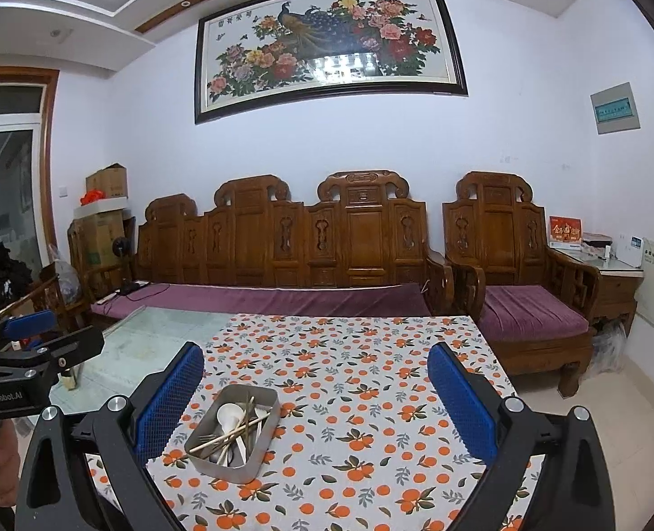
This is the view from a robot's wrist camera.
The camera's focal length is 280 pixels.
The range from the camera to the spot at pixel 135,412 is 0.06 m.
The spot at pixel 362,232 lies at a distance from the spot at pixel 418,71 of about 1.08 m.
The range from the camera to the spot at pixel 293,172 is 1.61 m.
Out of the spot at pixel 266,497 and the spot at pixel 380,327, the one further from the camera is the spot at pixel 380,327.
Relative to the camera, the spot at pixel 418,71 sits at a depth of 1.30 m.
